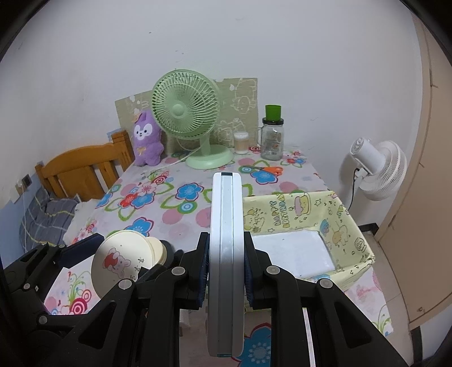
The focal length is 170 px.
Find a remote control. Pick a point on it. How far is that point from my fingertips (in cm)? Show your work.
Where the fingertips would meet: at (226, 241), depth ≈ 12.9 cm
Remote control: at (226, 226), depth ≈ 10.3 cm
Forward = object depth − fingertip depth = 10.3 − 12.9 = -2.6 cm
Right of the fingertips ≈ 0.0 cm
Down from the fingertips ≈ -1.7 cm
Total distance = √(forward² + right² + down²) = √((-2.6)² + 0.0² + (-1.7)²) = 3.1 cm
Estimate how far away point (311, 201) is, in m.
0.272
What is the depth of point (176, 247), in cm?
32.3
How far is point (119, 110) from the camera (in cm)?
59.2
